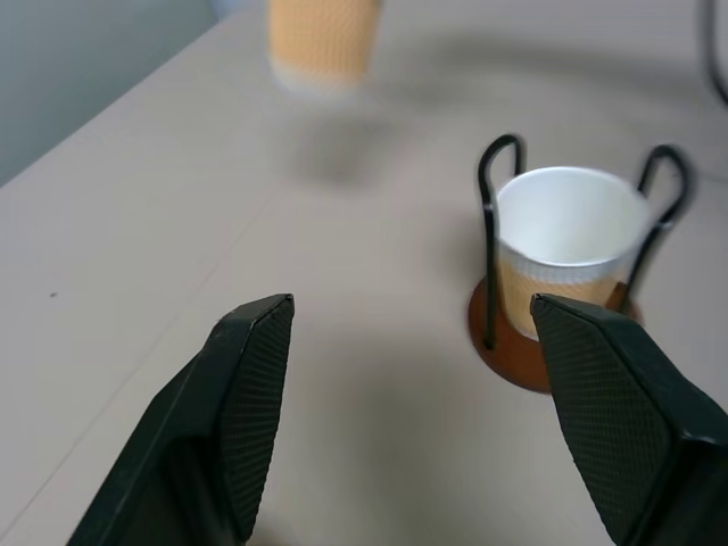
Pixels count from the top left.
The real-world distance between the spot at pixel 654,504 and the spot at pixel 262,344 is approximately 6.5 cm.
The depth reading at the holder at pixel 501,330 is 29.0 cm.
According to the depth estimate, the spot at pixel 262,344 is 8.0 cm from the camera.
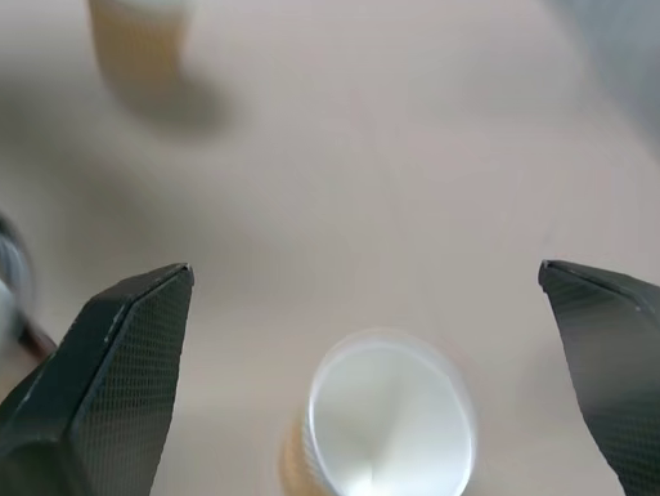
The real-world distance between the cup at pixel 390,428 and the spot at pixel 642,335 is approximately 18.7 cm.
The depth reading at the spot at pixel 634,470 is 7.6 cm.
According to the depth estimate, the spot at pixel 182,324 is 9.6 cm from the camera.
